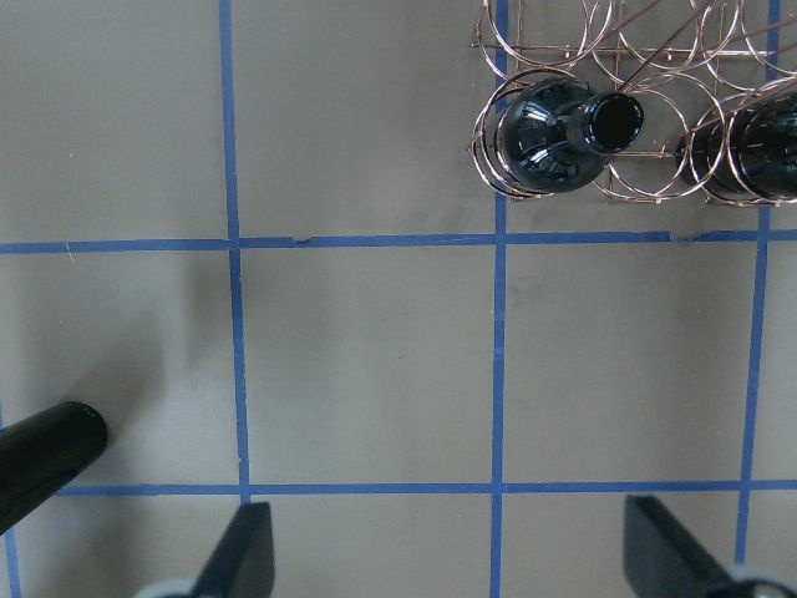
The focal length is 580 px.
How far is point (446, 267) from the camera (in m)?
0.54
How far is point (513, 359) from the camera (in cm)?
54.5
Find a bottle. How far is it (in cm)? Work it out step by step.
Pixel: (561, 131)
Edges: (524, 90), (602, 171)
Size in the image = √((602 - 524)² + (171 - 90)²) = 112 px
Real size ≈ 7.0 cm
Depth = focal length · real size / size in the image = 580 · 7.0 / 112 = 36.2 cm
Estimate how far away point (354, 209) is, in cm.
53.0
